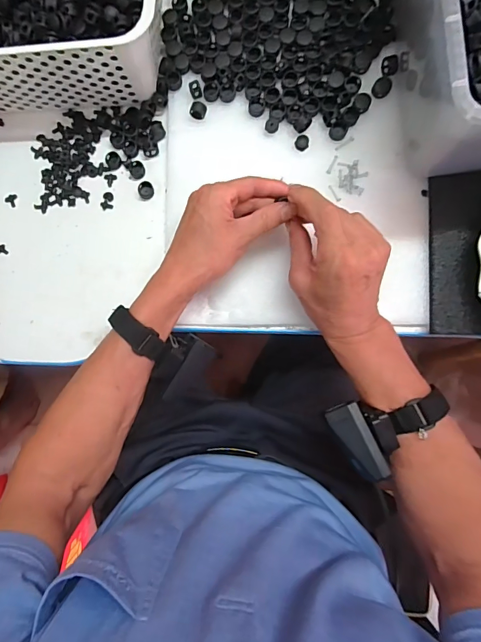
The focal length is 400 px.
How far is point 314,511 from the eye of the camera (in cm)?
38.9

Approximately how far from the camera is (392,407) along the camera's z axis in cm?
37.6

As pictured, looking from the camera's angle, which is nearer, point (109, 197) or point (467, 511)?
point (467, 511)

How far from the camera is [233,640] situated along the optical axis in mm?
217

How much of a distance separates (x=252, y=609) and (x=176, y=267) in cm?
26.8

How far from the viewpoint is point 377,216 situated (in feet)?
1.452

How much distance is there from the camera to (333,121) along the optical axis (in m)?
0.440

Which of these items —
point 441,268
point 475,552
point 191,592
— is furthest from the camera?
point 441,268

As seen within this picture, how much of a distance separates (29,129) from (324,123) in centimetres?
33.0

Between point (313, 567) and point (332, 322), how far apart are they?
201 mm

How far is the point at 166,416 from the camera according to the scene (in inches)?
20.23

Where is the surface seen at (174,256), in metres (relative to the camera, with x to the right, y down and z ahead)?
(-0.066, -0.059, 0.374)

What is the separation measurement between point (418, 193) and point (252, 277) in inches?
7.20

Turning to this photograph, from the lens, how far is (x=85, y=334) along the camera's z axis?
0.434m

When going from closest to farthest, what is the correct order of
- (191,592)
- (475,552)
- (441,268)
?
(191,592), (475,552), (441,268)

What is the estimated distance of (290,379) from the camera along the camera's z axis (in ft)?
1.955

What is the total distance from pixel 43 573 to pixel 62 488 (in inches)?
3.44

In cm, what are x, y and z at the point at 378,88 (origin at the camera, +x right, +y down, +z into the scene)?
(13.1, -23.1, 44.4)

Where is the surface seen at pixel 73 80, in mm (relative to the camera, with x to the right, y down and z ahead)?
(-172, -241, 394)

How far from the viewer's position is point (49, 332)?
0.432 m

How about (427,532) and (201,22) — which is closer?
(427,532)

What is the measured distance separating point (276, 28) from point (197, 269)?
27.7cm

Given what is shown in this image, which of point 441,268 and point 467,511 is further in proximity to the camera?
point 441,268
